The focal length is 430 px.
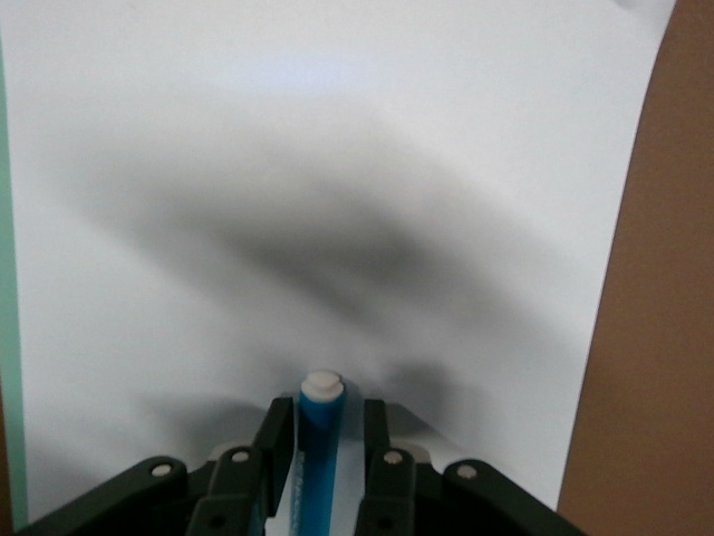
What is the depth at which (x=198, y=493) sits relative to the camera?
110 mm

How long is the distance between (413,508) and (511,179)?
107mm

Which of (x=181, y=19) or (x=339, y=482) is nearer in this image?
(x=181, y=19)

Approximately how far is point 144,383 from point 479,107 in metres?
0.157

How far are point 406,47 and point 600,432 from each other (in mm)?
161

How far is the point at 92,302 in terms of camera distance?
157 mm

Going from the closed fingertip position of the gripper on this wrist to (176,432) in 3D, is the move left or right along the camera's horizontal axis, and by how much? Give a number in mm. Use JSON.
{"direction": "left", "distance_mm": 60}

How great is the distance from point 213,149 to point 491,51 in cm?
9.7

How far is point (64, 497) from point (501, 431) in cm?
17.7

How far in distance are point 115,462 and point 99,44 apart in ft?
0.504

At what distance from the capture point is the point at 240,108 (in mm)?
143

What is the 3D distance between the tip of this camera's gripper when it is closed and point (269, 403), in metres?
0.025

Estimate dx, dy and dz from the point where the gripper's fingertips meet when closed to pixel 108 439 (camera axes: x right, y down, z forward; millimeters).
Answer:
(-88, 7, 4)

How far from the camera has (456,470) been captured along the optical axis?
0.111 m

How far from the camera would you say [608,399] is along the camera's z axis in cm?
16.6

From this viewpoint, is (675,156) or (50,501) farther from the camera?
(50,501)

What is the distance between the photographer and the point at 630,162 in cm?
14.8

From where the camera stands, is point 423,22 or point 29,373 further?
point 29,373

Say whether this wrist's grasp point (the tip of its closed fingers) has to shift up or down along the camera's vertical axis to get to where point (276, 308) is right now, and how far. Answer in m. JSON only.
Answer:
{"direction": "up", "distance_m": 0.046}

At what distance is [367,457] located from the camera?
0.413 feet

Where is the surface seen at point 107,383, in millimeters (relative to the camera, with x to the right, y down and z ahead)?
(-96, 43, 163)

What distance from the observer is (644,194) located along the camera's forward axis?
5.90 inches

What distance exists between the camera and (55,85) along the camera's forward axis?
0.142 m

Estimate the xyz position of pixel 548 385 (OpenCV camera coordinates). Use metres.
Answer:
(0.072, 0.044, 0.163)

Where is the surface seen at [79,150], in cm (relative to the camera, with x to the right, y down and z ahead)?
(-9.6, -4.1, 14.6)
